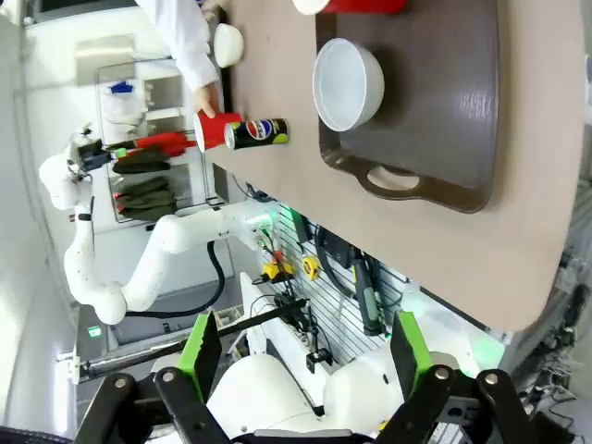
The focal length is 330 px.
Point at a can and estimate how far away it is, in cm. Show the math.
Pixel: (270, 131)
Endpoints: (224, 137), (288, 129)
Size in pixels = √((288 − 224)² + (137 − 129)²) = 64 px
Actual size ≈ 12.2 cm
Distance from the camera = focal length × actual size / size in pixels = 330 × 12.2 / 64 = 62.9 cm
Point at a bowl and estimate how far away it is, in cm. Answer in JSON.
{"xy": [348, 78], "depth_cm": 40.4}
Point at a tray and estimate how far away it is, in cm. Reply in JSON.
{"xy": [432, 129], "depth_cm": 33.4}
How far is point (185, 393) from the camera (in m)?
0.089
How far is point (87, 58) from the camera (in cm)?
322.7
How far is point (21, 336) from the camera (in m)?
2.277
